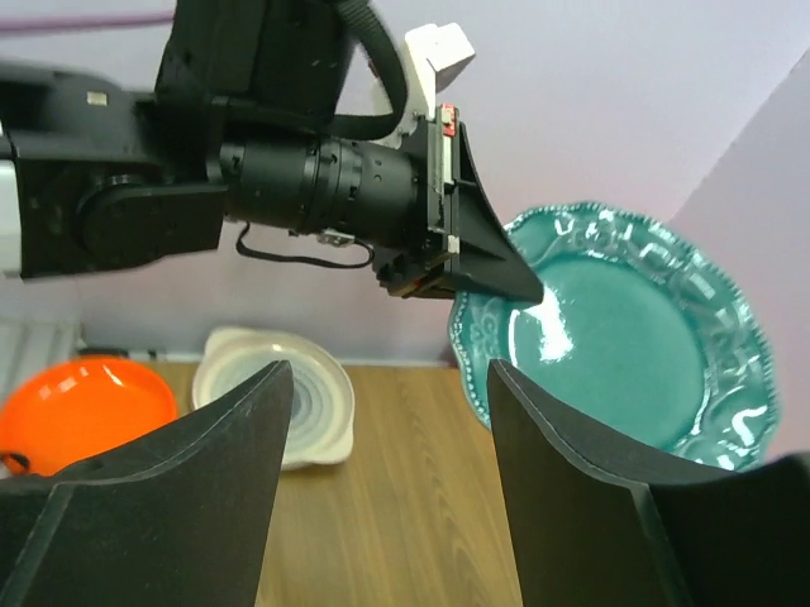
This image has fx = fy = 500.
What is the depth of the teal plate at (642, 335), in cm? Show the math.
Actual size ≈ 19.8 cm
Edges: (456, 300), (771, 355)
Size in the image = √((771 - 456)² + (355 - 300)²) = 320 px
Depth = focal length × actual size / size in the image = 500 × 19.8 / 320 = 30.9 cm
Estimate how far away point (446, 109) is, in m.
0.276
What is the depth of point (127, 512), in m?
0.062
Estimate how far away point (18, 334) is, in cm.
53.1
